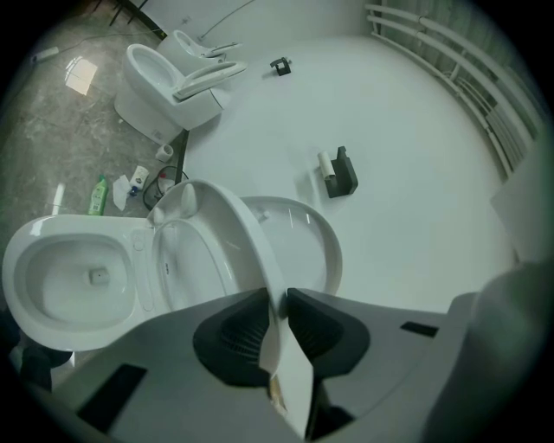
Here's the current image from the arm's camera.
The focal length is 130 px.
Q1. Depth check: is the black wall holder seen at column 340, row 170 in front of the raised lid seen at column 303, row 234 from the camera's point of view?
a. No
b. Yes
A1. a. No

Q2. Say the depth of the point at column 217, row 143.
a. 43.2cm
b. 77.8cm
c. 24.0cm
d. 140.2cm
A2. b. 77.8cm

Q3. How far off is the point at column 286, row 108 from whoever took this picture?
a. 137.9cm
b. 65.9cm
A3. b. 65.9cm

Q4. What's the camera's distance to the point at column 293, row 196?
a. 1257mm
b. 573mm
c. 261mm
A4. b. 573mm

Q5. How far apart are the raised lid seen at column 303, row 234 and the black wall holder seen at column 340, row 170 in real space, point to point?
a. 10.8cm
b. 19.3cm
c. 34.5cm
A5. c. 34.5cm

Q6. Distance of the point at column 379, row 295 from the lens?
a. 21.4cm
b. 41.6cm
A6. b. 41.6cm

